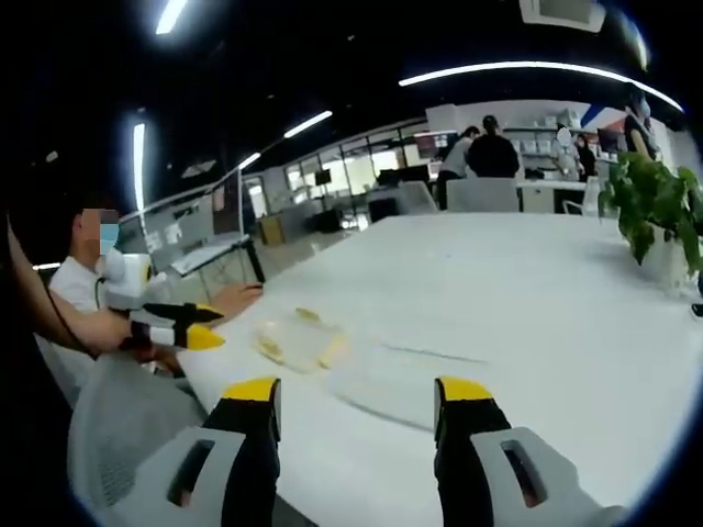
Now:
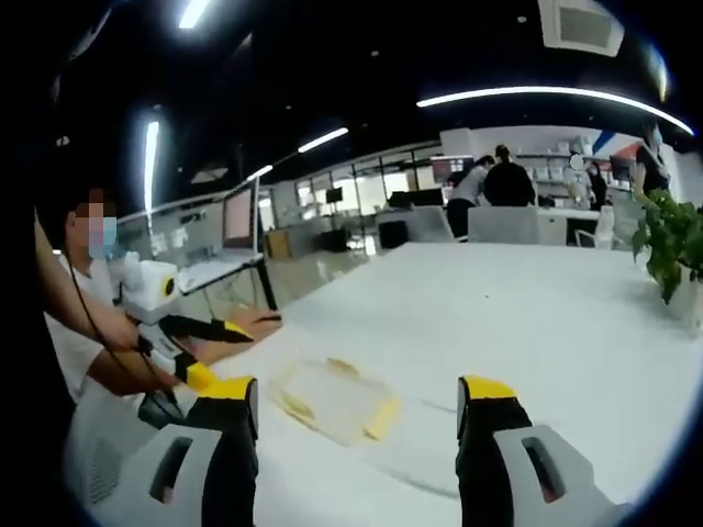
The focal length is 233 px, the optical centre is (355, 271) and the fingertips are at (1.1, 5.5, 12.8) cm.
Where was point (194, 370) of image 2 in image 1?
[193, 331]
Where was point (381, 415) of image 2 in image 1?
[331, 349]
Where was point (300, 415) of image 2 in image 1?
[270, 354]
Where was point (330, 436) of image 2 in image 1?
[293, 368]
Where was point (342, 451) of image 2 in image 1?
[300, 379]
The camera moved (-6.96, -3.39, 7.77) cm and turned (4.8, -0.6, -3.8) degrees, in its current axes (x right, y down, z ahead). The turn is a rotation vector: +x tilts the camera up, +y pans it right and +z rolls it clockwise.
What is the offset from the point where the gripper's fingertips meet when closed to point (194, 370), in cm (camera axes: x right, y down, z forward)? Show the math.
In image 1: (193, 331)
Lens distortion: too large to triangulate
Depth by eye ≈ 18.2 cm
Right of the camera ≈ -16.6 cm
Down from the camera ≈ 10.3 cm
From the fingertips = (right, down, depth) - fingertips = (-16.6, 10.3, 18.2) - (1.1, 5.5, 12.8) = (-17.7, 4.8, 5.4) cm
Would closing now pinch that exact spot? no
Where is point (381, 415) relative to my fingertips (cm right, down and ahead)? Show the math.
In image 1: (331, 349)
Lens distortion: too large to triangulate
Depth by eye ≈ 25.0 cm
Right of the camera ≈ 3.3 cm
Down from the camera ≈ 18.1 cm
From the fingertips = (right, down, depth) - fingertips = (3.3, 18.1, 25.0) - (1.1, 5.5, 12.8) = (2.2, 12.6, 12.2) cm
Would closing now pinch that exact spot? no
